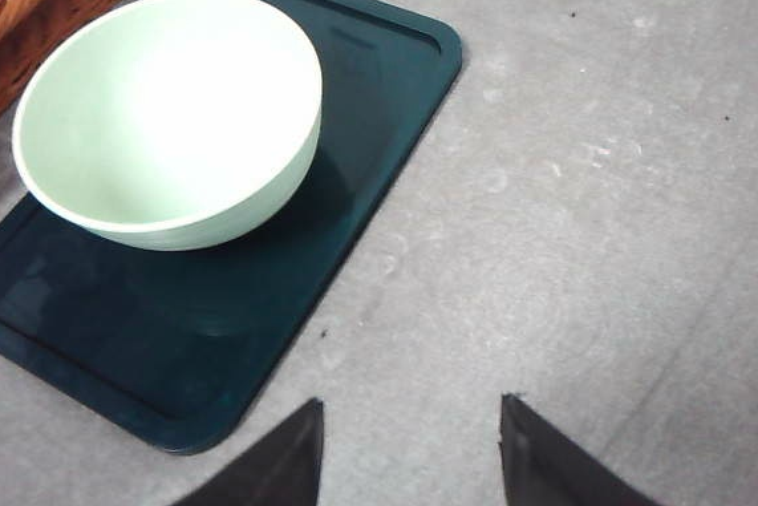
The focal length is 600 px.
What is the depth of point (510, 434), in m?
0.109
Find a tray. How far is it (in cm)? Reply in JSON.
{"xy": [166, 343], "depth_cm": 27.5}
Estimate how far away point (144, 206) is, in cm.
29.2
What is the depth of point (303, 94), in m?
0.276
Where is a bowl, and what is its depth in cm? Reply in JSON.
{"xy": [166, 128], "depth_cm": 30.9}
